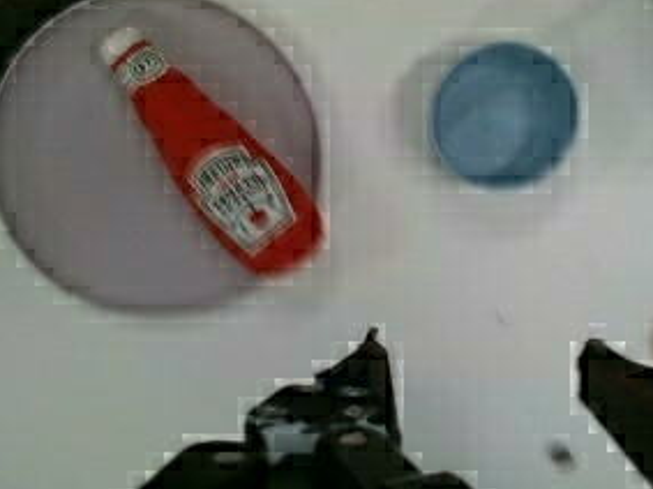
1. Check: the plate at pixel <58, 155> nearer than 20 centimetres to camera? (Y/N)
N
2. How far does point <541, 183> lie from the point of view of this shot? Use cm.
About 55.4 centimetres.
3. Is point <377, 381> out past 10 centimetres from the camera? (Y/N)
Y
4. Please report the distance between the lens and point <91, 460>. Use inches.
21.8 inches from the camera.
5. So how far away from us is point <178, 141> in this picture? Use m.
0.505 metres, roughly.
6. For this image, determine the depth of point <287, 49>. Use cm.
Somewhere near 55.3 centimetres.
